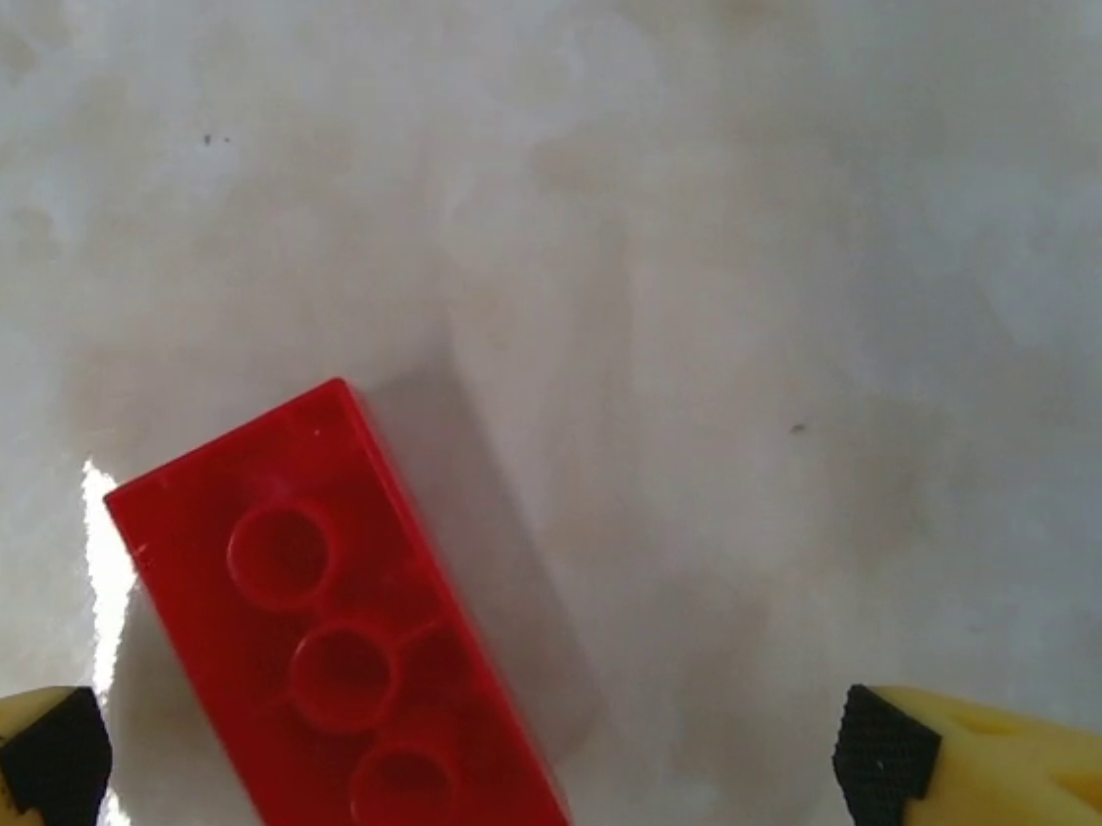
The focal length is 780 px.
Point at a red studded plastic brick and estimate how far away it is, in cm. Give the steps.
Pixel: (345, 683)
Endpoints: (221, 740), (463, 617)
Span in the image = √((463 − 221)² + (740 − 617)²) = 271 px
True span ≈ 3.2 cm
Distance = focal length × true span / span in the image = 780 × 3.2 / 271 = 9.2 cm
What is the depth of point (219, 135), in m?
0.114
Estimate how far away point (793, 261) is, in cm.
11.4
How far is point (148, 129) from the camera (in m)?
0.114
